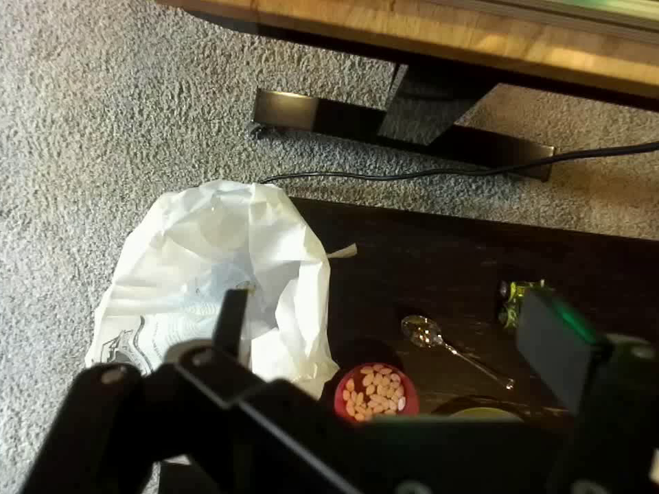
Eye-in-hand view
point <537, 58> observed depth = 0.456m
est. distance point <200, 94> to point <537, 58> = 0.879m
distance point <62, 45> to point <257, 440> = 1.336m
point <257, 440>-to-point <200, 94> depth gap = 1.076m
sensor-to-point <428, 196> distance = 1.181m
